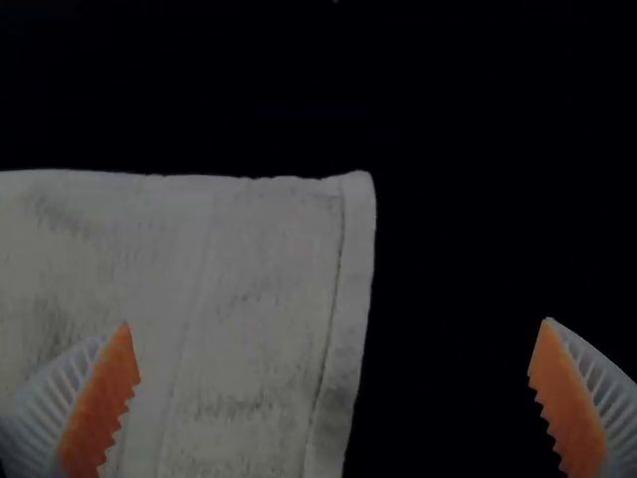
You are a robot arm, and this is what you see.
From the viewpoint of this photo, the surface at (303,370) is 20.1 cm away.
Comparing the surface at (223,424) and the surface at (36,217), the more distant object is the surface at (36,217).
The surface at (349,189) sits 23.2 cm from the camera.
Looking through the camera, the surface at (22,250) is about 22.2 cm away.
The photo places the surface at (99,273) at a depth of 21.9 cm.
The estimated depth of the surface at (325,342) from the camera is 20.6 cm.
